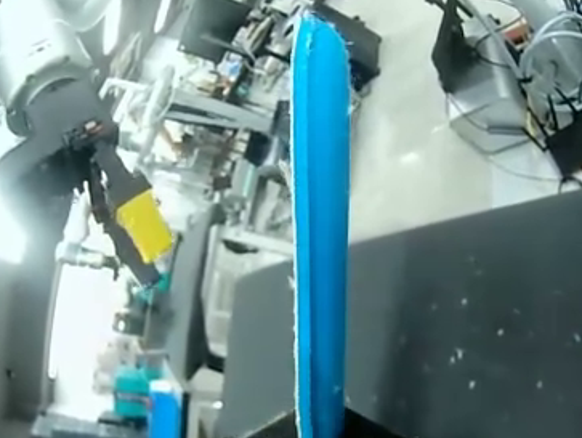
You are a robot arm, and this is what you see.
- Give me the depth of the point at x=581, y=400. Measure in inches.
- 4.3 inches
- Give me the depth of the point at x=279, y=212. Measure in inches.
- 104.7 inches
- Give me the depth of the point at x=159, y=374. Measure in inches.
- 70.6 inches
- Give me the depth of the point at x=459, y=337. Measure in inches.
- 7.9 inches
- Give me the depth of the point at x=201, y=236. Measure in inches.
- 55.1 inches
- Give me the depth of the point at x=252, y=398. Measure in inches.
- 19.0 inches
